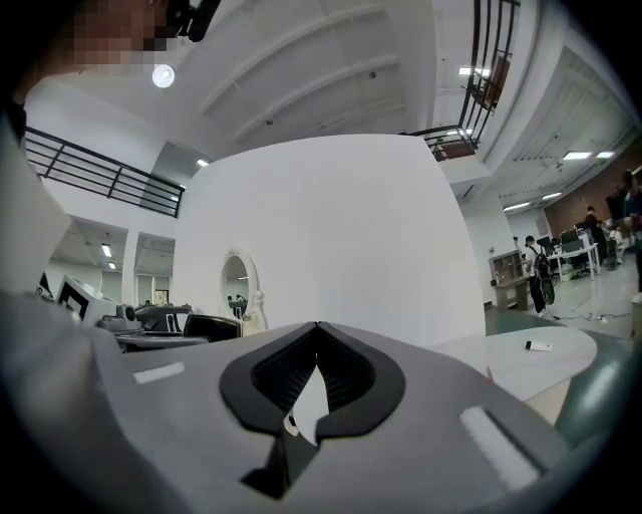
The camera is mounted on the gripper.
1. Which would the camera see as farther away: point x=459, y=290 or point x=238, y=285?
point x=238, y=285
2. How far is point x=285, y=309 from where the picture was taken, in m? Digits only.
1.03
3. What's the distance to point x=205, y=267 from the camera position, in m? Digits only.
1.58
